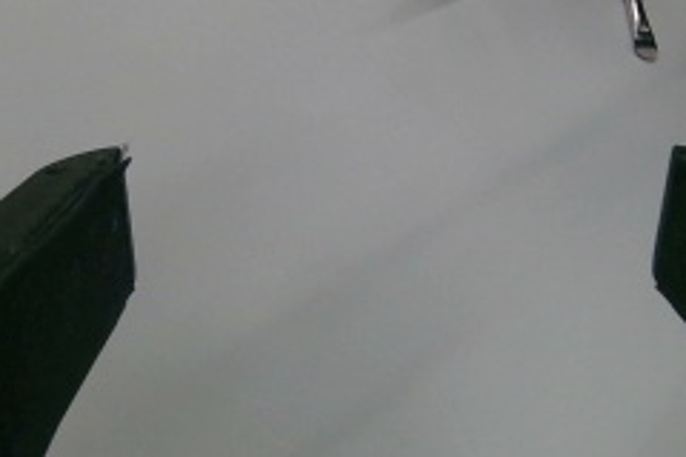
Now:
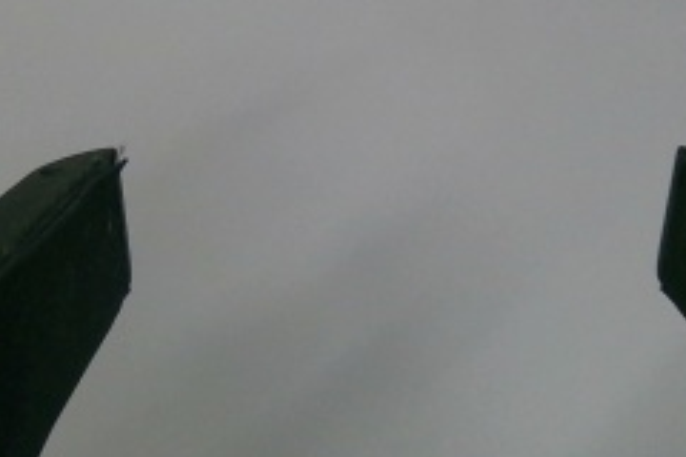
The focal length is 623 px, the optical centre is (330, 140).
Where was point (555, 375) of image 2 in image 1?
[534, 416]
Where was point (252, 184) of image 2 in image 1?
[256, 227]
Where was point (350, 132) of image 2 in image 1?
[348, 183]
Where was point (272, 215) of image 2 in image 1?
[274, 257]
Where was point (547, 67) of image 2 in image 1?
[530, 131]
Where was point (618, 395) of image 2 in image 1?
[591, 436]
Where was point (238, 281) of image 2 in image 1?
[241, 317]
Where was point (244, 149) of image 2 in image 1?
[249, 195]
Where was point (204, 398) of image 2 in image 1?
[206, 426]
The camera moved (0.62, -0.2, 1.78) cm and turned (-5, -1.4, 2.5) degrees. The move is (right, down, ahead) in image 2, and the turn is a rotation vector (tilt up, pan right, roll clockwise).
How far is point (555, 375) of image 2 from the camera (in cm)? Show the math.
Same point in image 1: (534, 416)
Lens distortion: small
With the camera's turn undone = (534, 416) rotated by (5, 1.4, -2.5) degrees = (554, 346)
Shift in y = 346 − 375 = -29 px
Pixels from centre = 346 − 140 = 206 px
Depth = (focal length × move down − pixels from centre × move ahead) ÷ shift = (623 × (-0.2) − 206 × 1.78) ÷ (-29) = (-124.6 − 366.68) ÷ (-29) = -491.28 ÷ (-29) = 16.9 cm
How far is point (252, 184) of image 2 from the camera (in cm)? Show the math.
Same point in image 1: (256, 227)
Lens distortion: small
With the camera's turn undone = (256, 227) rotated by (5, 1.4, -2.5) degrees = (275, 175)
Shift in x = 275 − 252 = 23 px
Pixels from centre = 275 − 330 = -55 px
Depth = (focal length × move right − pixels from centre × move ahead) ÷ shift = (623 × 0.62 − (-55) × 1.78) ÷ 23 = (386.26 − (-97.9)) ÷ 23 = 484.16 ÷ 23 = 21.1 cm
